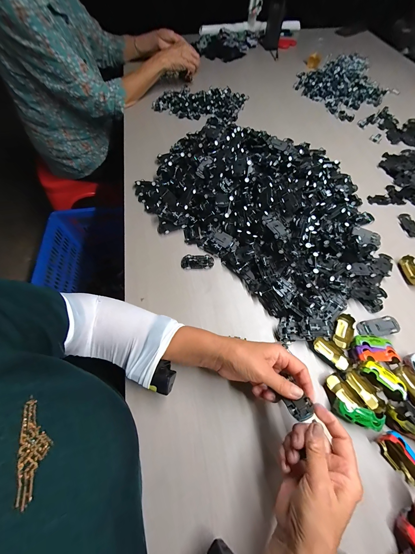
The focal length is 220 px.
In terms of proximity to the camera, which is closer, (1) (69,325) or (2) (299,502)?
(2) (299,502)

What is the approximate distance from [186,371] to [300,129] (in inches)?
31.91

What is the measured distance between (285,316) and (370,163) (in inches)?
21.56

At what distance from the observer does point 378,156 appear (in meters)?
0.639

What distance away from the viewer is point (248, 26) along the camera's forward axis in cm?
108.5

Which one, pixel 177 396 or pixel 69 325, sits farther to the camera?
pixel 177 396

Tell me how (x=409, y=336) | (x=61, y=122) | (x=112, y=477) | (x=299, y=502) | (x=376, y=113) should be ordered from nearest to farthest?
(x=112, y=477) < (x=299, y=502) < (x=409, y=336) < (x=376, y=113) < (x=61, y=122)

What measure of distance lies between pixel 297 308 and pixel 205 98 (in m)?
0.773

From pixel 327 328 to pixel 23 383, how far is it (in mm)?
414

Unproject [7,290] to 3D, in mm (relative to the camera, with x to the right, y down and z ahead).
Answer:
(-205, 13, 227)

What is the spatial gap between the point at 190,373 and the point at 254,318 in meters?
0.148

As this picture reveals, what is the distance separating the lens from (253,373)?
0.282 meters

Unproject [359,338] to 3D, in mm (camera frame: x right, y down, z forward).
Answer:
(254, 102, 371)

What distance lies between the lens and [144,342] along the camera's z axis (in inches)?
12.83

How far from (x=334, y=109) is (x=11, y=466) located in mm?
1087

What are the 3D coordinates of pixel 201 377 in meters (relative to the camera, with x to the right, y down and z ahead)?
(-0.009, 0.161, 0.355)

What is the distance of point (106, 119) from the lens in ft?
3.014

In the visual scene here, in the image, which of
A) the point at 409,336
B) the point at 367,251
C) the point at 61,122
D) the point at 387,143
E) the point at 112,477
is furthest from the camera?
the point at 61,122

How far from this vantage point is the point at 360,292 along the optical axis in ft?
1.384

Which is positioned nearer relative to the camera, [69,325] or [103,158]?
[69,325]

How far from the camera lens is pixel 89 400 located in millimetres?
229

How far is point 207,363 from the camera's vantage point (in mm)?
314

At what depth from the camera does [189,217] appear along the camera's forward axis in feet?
1.700
